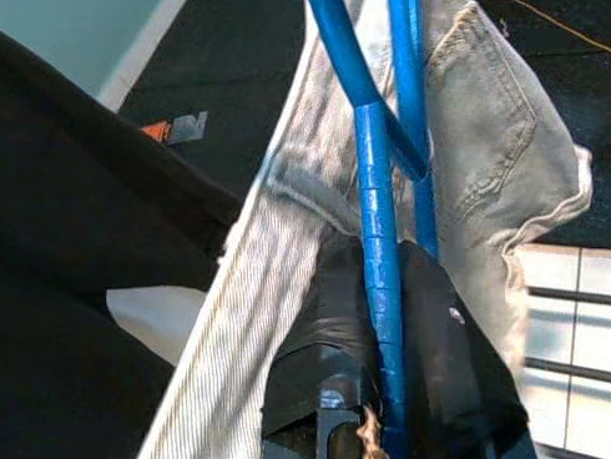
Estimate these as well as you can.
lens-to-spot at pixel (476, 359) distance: 0.068m
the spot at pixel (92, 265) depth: 0.579m
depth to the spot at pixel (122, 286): 0.621m
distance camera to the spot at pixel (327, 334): 0.068m
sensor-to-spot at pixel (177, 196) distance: 0.649m
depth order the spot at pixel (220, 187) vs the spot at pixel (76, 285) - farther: the spot at pixel (220, 187)
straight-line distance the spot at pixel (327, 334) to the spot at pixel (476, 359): 0.020m
